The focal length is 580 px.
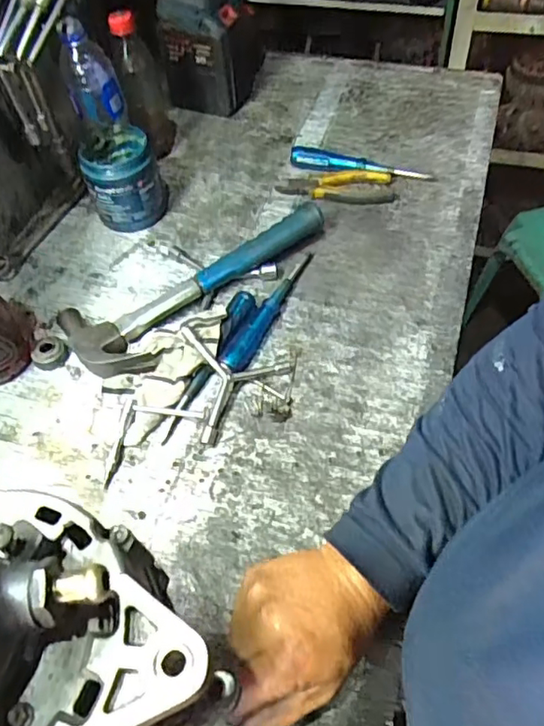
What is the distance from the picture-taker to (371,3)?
57.80 inches

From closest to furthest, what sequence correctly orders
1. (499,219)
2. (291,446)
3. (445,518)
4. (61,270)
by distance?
(445,518), (291,446), (61,270), (499,219)

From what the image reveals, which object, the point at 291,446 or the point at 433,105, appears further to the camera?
the point at 433,105

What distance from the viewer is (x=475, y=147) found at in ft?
2.669

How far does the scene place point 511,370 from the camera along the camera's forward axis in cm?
38.5

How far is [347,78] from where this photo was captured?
0.928 meters

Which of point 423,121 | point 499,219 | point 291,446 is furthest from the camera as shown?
point 499,219

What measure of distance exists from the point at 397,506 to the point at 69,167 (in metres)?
0.570

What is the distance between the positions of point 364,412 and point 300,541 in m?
0.146

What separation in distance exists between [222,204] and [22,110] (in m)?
0.257

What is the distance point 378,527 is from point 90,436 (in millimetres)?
327

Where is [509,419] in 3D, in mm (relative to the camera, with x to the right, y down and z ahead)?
(157, 37, 381)

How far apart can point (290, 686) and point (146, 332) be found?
1.299 feet

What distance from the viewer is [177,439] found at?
1.911ft

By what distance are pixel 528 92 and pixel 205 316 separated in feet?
4.142

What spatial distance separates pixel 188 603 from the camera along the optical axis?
0.494 meters

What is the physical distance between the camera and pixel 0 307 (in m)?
0.600

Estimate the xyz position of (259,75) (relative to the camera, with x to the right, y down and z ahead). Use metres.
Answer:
(-0.020, -0.468, 0.941)

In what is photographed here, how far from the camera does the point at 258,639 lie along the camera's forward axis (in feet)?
1.152

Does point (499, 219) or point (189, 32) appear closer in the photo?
point (189, 32)

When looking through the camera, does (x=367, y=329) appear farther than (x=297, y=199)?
No

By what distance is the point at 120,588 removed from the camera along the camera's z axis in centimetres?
24.7

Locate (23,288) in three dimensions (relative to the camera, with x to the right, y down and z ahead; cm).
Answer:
(-30.9, -9.3, 71.9)
